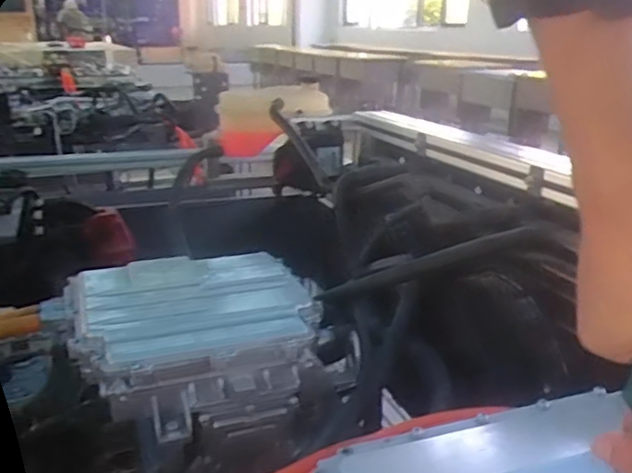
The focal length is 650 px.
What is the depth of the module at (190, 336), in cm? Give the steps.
Edges: (68, 341), (312, 339)
Actual span ~ 28.5 cm
Span in pixels = sqrt((312 - 68)**2 + (341 - 339)**2) = 244 px
Distance = focal length * actual span / span in pixels = 650 * 28.5 / 244 = 75.9 cm
